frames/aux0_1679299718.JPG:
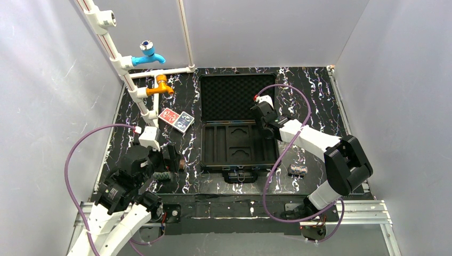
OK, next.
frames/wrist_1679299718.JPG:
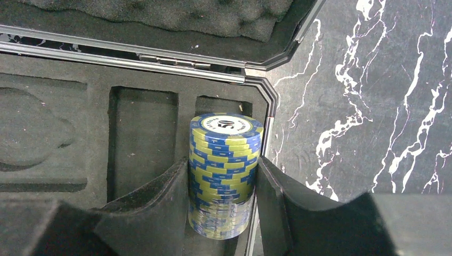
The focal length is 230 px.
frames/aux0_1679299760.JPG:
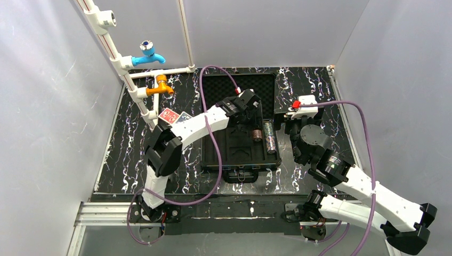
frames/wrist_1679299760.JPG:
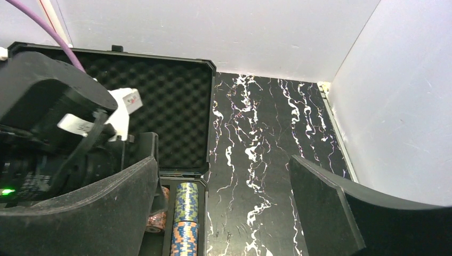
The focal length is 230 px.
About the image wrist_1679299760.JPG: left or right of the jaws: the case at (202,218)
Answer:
left
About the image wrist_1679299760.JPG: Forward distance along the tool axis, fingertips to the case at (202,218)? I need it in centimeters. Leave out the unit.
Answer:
5.4
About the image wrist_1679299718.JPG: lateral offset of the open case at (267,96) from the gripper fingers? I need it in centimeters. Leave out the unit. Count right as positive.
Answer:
3.1
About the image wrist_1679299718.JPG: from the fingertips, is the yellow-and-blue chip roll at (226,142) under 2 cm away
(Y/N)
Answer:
N.
